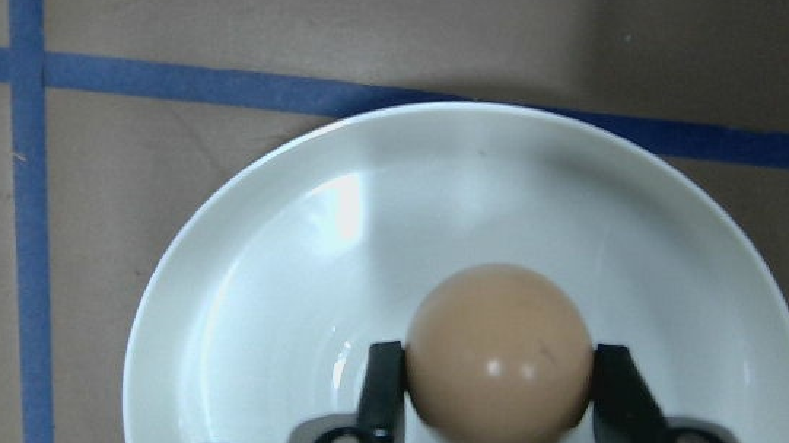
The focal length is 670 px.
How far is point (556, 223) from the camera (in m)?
0.18
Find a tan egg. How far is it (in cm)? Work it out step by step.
Location: (500, 359)
Opposite edges: (429, 293), (569, 432)
Apparent size = √((569 − 429)² + (432 − 293)²) = 197 px
Real size ≈ 4.0 cm
Distance from the camera = focal length × real size / apparent size = 670 × 4.0 / 197 = 13.6 cm
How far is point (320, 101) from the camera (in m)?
0.18
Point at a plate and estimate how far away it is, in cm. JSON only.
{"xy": [254, 296], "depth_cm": 19.3}
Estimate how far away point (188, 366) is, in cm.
19.7
